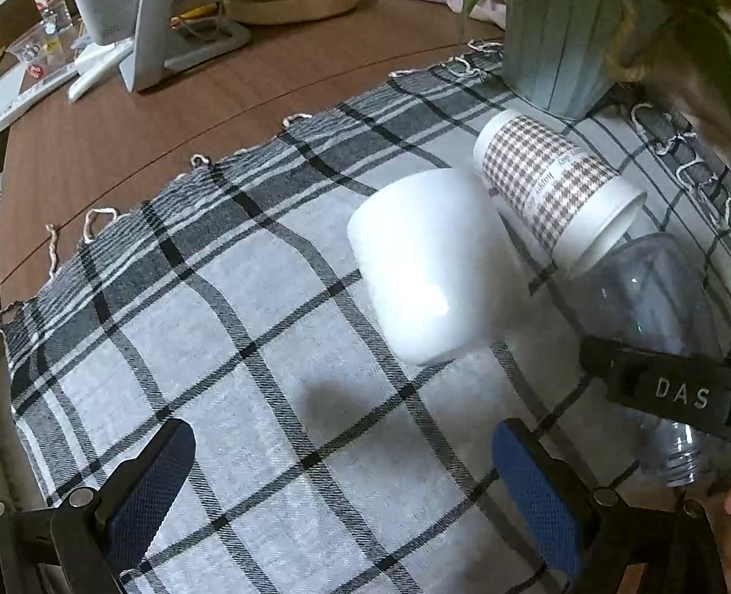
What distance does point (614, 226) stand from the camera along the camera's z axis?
0.182 m

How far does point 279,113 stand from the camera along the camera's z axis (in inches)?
9.65

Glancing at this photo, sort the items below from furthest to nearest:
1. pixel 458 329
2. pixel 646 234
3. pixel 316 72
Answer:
pixel 316 72
pixel 646 234
pixel 458 329

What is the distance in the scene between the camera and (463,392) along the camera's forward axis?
16.3cm

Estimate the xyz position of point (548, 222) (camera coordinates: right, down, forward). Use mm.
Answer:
(94, -39, 166)

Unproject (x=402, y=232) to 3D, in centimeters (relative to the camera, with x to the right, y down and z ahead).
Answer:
(1.3, -2.3, 12.9)

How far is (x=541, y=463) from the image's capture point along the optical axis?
0.080 m

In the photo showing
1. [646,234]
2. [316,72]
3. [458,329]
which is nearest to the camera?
[458,329]

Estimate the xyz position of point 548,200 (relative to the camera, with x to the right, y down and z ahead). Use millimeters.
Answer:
(93, -50, 163)

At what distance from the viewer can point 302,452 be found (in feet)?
0.482

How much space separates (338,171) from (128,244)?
13.9 cm

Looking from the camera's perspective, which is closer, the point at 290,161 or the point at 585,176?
the point at 585,176

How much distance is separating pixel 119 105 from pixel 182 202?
19.3cm

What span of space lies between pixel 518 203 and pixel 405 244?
0.097 meters

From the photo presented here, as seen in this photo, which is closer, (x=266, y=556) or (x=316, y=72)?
(x=266, y=556)

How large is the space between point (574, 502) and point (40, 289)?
296 millimetres

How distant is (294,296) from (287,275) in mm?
13

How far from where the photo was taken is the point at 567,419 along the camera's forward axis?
0.520 feet

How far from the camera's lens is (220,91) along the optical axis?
26.1cm

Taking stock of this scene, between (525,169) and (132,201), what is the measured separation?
0.808 ft

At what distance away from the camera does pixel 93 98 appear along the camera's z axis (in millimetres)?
270

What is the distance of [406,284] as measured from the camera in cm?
12.9

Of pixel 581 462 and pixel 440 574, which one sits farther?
pixel 581 462
